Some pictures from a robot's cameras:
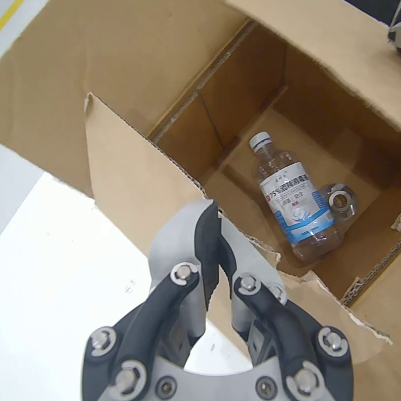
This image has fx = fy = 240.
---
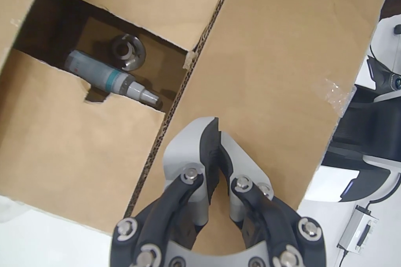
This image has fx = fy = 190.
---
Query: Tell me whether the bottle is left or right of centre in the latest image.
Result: left
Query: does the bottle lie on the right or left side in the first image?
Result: right
